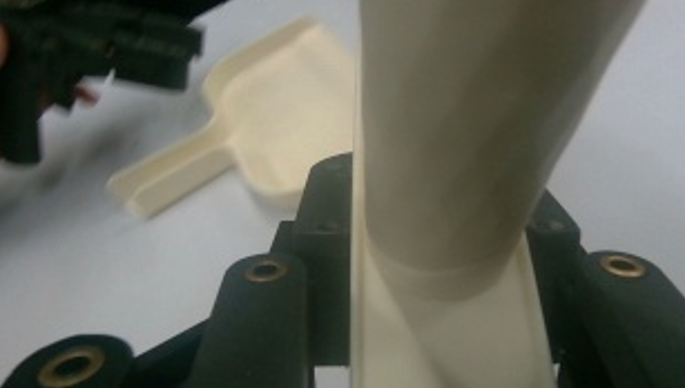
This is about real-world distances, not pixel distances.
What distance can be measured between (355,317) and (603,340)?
1.38 inches

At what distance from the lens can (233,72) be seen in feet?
1.269

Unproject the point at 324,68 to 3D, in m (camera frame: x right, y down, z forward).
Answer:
(-0.012, -0.092, 0.356)

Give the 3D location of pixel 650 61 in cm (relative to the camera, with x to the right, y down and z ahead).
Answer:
(17.5, -7.6, 26.2)

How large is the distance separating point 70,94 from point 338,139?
169 millimetres

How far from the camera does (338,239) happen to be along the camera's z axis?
0.082 m

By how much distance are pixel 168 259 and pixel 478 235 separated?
245mm

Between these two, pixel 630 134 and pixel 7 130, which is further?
pixel 7 130

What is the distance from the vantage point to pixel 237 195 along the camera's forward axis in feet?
0.974

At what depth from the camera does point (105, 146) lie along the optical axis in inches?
14.90

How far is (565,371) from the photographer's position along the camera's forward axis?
7.5cm

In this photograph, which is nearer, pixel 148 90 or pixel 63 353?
pixel 63 353

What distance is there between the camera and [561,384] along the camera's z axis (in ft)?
0.254

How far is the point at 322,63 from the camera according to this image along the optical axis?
36.1 cm

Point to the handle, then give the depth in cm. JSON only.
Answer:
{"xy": [467, 154], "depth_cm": 5.6}

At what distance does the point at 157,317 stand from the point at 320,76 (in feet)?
0.630

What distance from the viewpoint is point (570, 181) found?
22.8 cm

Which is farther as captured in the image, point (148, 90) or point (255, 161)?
point (148, 90)
